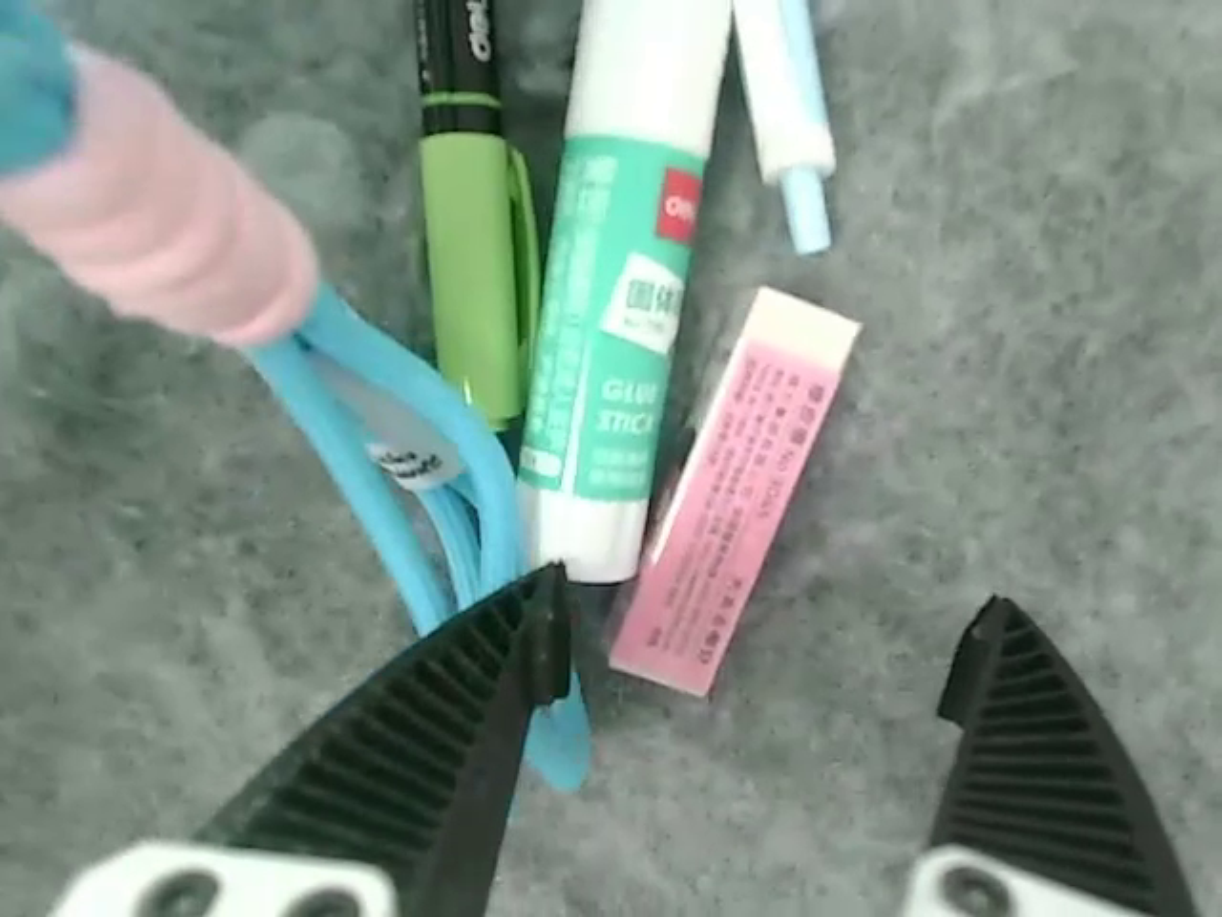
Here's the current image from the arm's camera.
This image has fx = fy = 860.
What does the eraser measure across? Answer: approx. 1.7 cm
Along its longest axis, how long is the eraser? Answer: approx. 6.3 cm
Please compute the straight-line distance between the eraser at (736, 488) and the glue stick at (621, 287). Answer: approx. 3.5 cm
